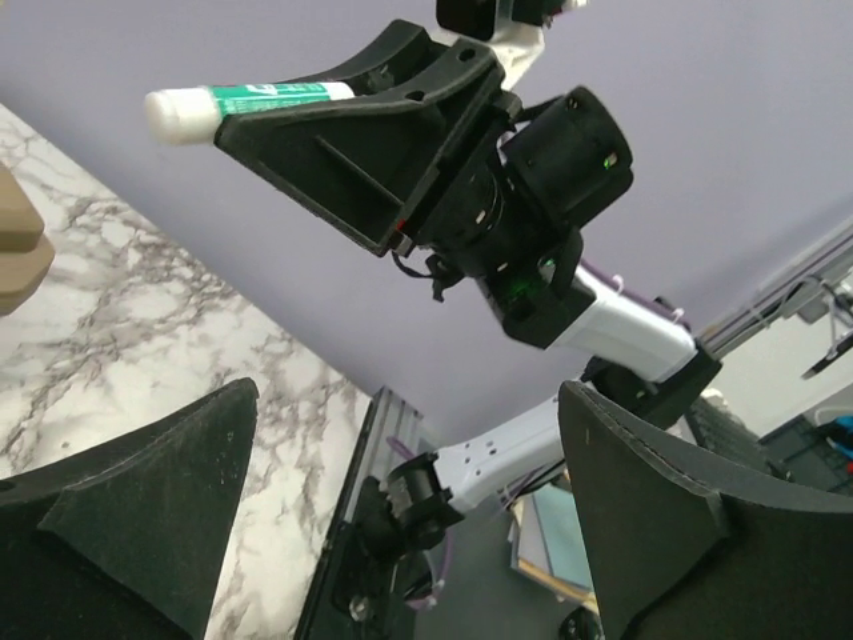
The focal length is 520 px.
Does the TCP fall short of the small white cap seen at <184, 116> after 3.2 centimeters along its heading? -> Yes.
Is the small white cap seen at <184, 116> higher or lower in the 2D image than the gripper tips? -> Higher.
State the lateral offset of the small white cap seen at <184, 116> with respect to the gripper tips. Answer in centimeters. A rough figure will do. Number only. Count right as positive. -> -7
